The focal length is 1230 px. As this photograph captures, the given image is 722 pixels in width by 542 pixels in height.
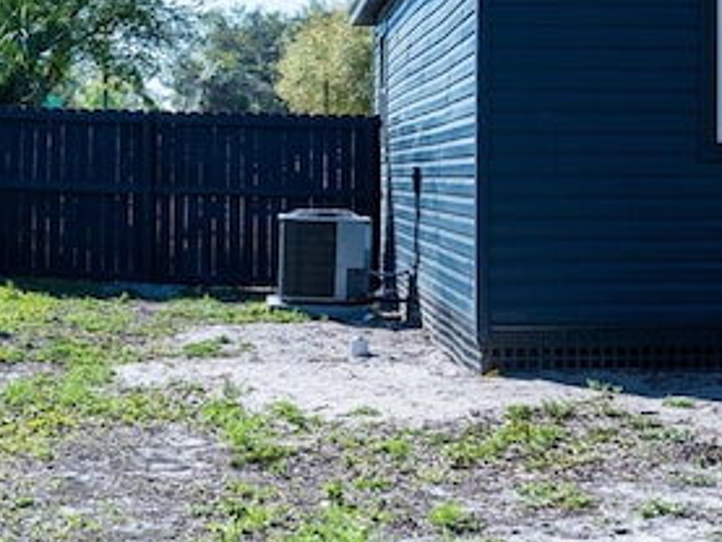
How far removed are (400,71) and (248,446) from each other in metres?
7.09

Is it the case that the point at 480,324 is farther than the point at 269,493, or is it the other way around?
the point at 480,324

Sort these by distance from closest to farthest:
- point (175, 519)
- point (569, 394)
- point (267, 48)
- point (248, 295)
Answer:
point (175, 519), point (569, 394), point (248, 295), point (267, 48)

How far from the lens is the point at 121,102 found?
27.7 metres

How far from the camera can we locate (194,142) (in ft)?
42.0

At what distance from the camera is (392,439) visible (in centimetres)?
580

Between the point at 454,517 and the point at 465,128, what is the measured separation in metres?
4.05

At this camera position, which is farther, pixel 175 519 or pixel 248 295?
pixel 248 295

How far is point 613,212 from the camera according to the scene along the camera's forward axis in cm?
771

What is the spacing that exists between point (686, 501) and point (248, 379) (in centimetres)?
320

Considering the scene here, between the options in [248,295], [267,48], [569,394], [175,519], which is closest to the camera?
[175,519]

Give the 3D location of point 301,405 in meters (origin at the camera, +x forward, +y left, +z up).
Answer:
(6.60, 0.32, -0.71)

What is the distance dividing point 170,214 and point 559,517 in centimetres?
886

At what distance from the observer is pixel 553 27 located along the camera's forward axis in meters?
7.55

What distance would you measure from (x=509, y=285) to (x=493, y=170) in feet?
2.30

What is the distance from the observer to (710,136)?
303 inches

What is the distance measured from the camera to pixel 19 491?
467cm

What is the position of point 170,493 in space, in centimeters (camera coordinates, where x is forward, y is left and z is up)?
(476, 74, -86)

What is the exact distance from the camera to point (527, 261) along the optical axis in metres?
7.64

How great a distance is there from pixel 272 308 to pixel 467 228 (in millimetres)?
3404

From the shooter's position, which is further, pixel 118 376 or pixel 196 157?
pixel 196 157

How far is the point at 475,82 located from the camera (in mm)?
7643

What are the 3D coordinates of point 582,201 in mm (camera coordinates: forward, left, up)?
(7670, -1326, 425)
